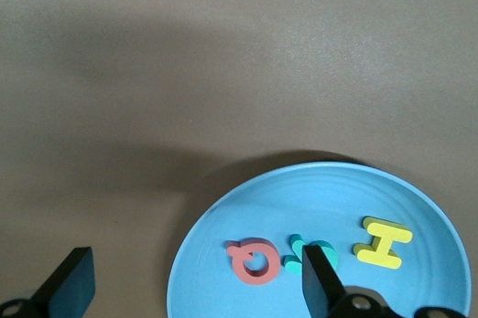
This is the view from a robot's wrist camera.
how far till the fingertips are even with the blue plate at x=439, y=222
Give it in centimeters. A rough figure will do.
5 cm
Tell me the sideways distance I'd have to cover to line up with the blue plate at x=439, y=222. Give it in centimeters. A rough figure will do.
right 15 cm
